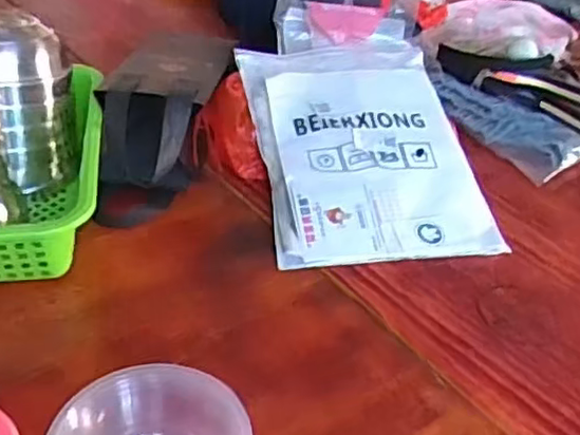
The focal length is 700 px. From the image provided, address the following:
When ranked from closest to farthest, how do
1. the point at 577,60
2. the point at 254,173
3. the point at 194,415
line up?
the point at 194,415
the point at 254,173
the point at 577,60

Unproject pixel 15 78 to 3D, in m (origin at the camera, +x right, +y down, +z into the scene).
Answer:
(-0.257, -0.130, 0.659)

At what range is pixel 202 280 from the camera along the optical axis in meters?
0.612

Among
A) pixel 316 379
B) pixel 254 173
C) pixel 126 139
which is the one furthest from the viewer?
pixel 254 173

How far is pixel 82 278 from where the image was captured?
609 millimetres

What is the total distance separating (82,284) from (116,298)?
1.43 inches

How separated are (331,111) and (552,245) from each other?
0.270 meters

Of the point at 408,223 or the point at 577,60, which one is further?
the point at 577,60

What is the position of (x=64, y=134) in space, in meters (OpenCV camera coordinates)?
(-0.224, -0.083, 0.699)

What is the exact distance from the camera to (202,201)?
0.716 metres

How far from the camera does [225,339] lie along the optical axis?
0.553 m

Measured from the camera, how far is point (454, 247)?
0.662m

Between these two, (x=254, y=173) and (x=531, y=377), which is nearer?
(x=531, y=377)

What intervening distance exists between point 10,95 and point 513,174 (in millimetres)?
537

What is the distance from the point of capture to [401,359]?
0.555m

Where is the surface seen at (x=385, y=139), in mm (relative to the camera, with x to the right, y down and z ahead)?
(100, -82, 735)

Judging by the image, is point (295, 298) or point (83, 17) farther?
point (83, 17)

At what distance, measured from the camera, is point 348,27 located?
85.4 centimetres

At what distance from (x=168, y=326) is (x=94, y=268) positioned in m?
0.103

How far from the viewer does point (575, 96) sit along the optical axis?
819 mm

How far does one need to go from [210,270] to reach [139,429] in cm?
20.6

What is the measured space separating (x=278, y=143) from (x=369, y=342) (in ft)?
0.846

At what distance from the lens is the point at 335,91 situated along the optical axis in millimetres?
780
